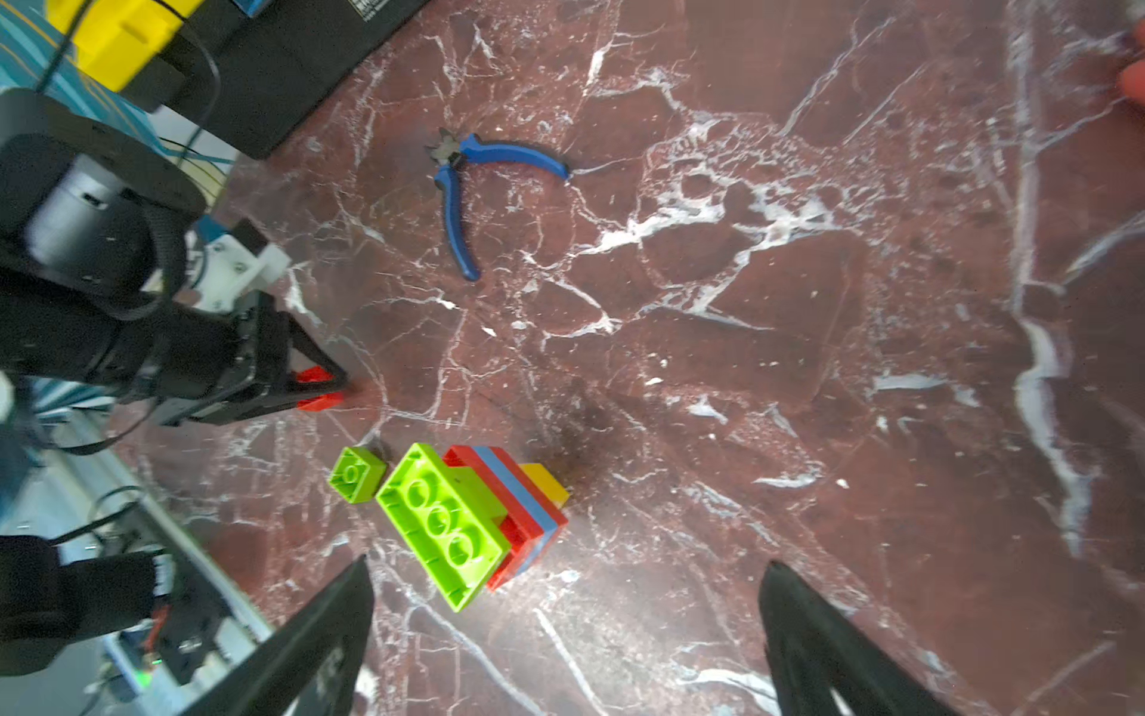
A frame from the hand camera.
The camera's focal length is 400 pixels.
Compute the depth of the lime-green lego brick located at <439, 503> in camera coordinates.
18.3 cm from the camera.
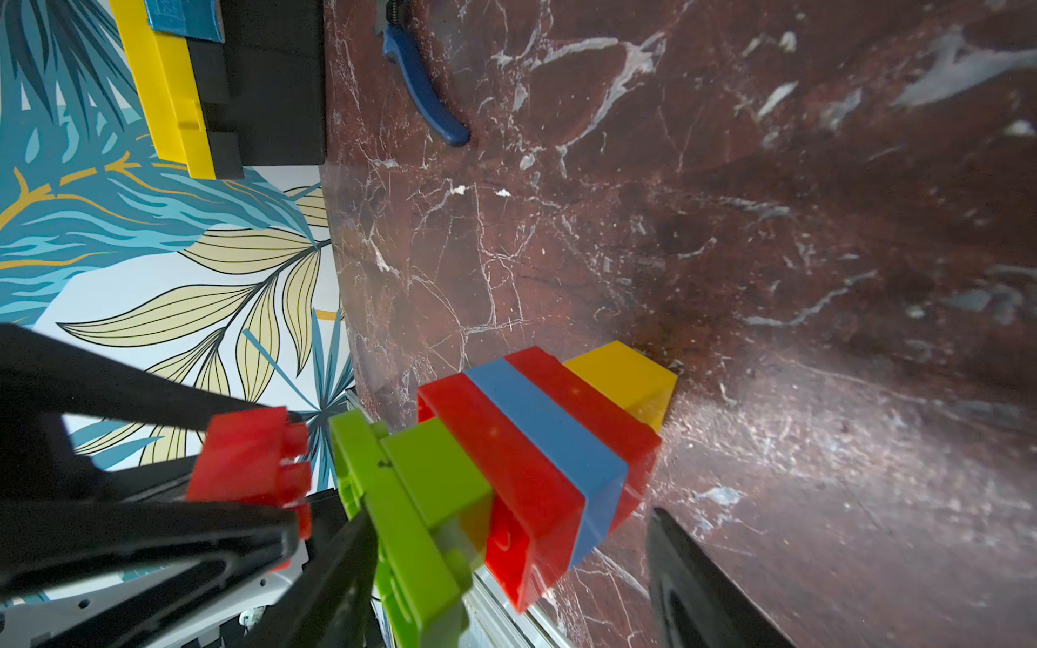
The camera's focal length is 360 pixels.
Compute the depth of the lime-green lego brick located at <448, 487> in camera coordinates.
9.7 cm from the camera.
